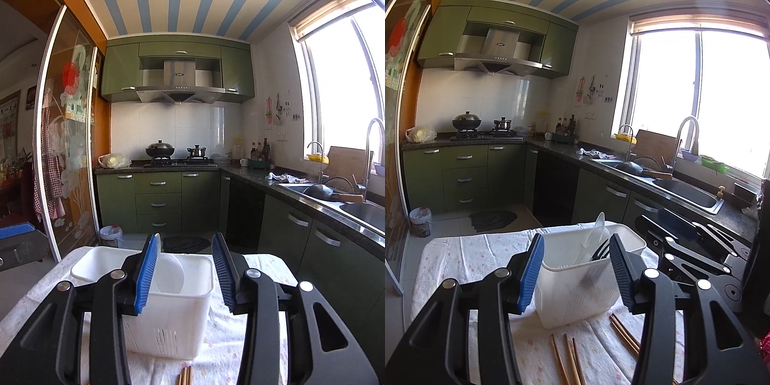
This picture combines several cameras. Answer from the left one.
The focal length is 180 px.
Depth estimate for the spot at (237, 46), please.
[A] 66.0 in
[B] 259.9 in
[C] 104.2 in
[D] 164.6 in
A
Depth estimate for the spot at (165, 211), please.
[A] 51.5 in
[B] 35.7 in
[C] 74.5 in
C
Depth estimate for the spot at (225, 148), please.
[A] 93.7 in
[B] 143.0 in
A
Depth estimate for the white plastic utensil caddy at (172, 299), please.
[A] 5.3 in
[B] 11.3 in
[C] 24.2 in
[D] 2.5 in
A
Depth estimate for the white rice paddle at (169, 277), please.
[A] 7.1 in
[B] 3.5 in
A
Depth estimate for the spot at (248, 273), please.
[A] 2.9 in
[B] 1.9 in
A
